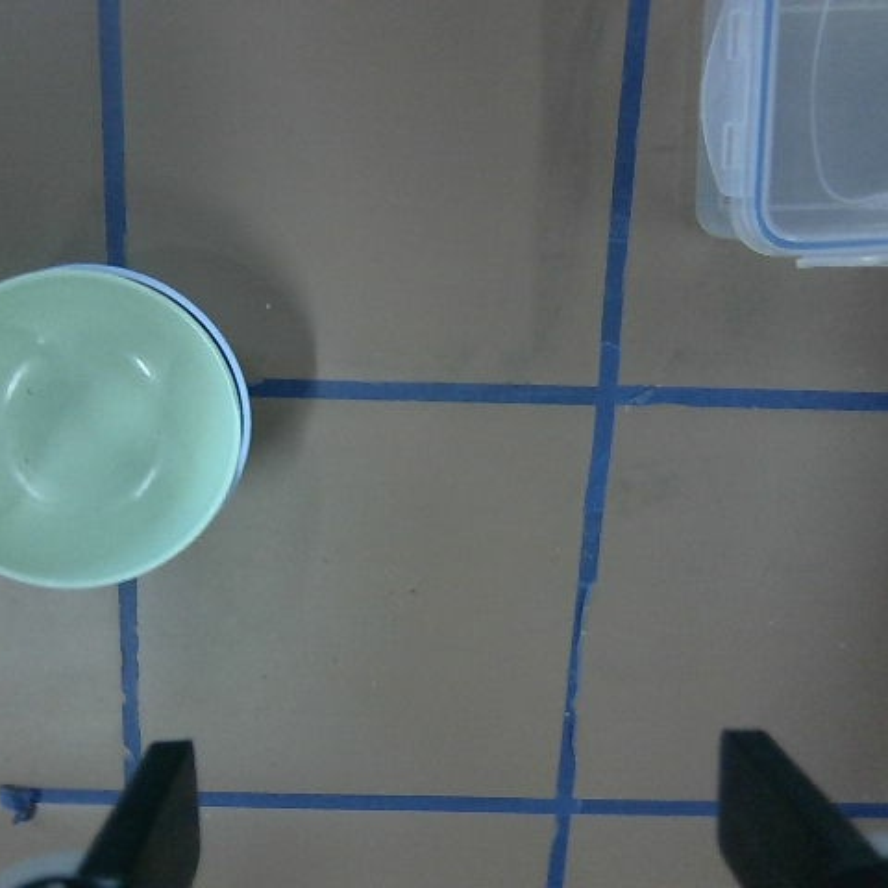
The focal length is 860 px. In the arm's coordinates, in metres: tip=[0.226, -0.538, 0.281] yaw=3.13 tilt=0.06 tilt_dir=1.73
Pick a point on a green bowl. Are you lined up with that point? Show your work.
Green bowl: at (74, 430)
Spot straight below the gripper: (407, 462)
Error right in the image ~ -0.164 m
Error up in the image ~ 0.023 m
Image right, in the arm's axes = (cos(yaw), sin(yaw)) = (cos(3.13), sin(3.13)) = (-1.000, 0.012)
Image up, in the arm's axes = (-sin(yaw), cos(yaw)) = (-0.012, -1.000)
Move = error right * image right + error up * image up = -0.164 * (-1.000, 0.012) + 0.023 * (-0.012, -1.000) = (0.164, -0.025) m
Target = tip + move = (0.226, -0.538) + (0.164, -0.025) = (0.390, -0.563) m
Length of the move = sqrt(0.164**2 + (-0.025)**2) = 0.166 m
Lined up (within 0.02 m)? 0.166 >= 0.02, so no
